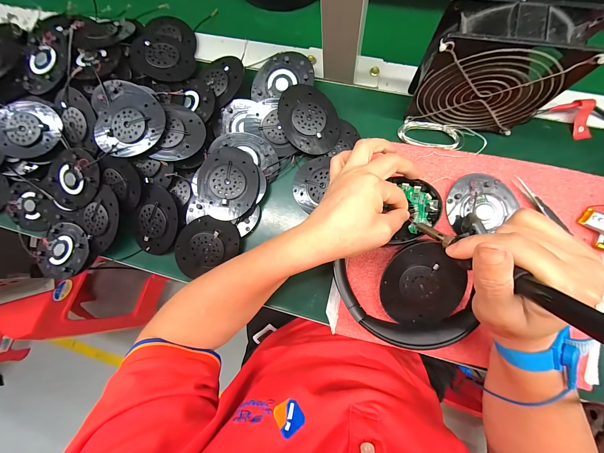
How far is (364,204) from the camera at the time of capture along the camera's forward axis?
0.212 metres

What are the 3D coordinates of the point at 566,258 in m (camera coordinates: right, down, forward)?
(0.162, 0.020, 0.156)

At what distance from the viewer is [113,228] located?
0.318m

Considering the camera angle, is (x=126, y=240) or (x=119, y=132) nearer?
(x=119, y=132)

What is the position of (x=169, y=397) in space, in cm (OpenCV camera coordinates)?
(-10.8, 14.0, 20.8)

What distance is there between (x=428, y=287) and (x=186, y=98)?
36.3cm

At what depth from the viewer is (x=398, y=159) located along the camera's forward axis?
0.242 metres

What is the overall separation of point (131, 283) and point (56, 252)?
3.124 ft

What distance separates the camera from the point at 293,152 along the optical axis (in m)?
0.323

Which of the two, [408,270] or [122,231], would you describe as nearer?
[408,270]

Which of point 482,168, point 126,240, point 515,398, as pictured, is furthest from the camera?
point 126,240

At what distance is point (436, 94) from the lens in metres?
0.260

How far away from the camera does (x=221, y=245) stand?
30.6cm

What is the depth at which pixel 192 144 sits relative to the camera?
0.311 m

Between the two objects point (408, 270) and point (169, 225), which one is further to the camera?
point (169, 225)

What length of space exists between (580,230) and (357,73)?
12.20 inches

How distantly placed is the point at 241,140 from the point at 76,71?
219 mm

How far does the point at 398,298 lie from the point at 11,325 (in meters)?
0.896

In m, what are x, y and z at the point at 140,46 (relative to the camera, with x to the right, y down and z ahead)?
(-0.213, -0.237, 0.335)

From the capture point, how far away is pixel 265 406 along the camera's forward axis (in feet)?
0.742

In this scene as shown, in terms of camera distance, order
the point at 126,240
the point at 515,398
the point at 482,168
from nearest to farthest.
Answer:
1. the point at 515,398
2. the point at 482,168
3. the point at 126,240

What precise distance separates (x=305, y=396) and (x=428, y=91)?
0.323 m

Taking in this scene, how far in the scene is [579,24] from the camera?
203mm
